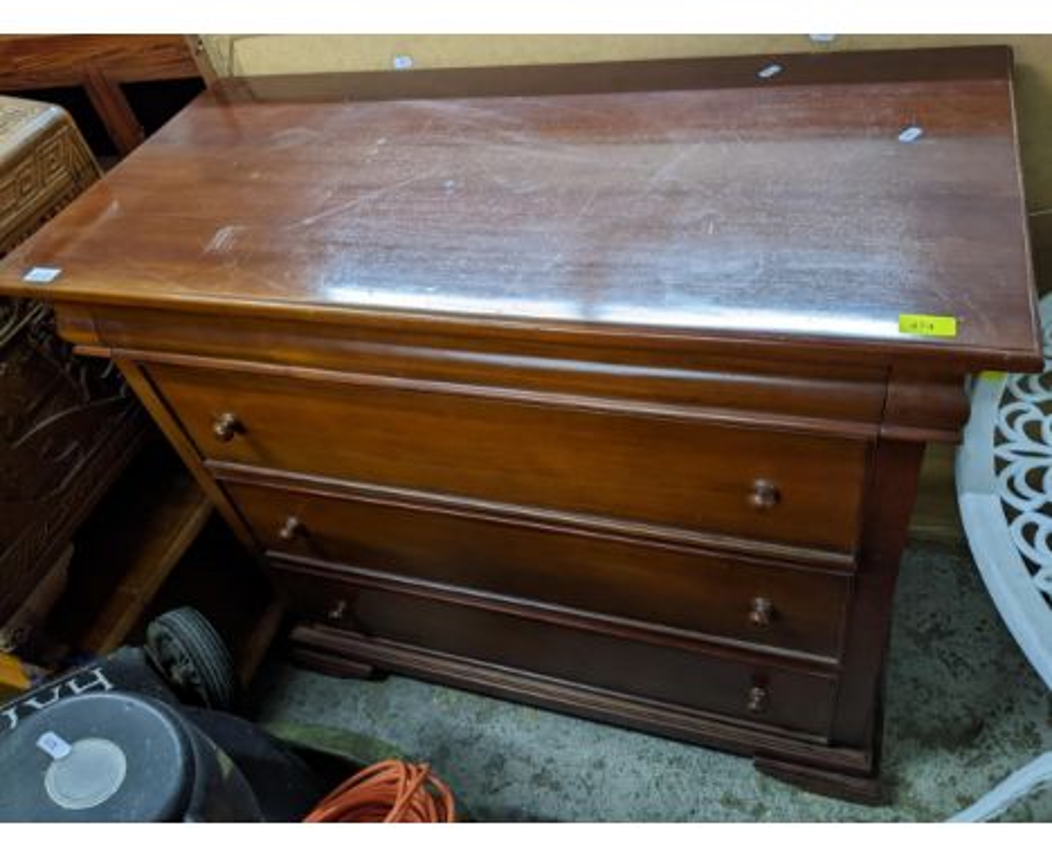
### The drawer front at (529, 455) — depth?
1.52m

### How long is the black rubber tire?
0.17m

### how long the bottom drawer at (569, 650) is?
0.86m

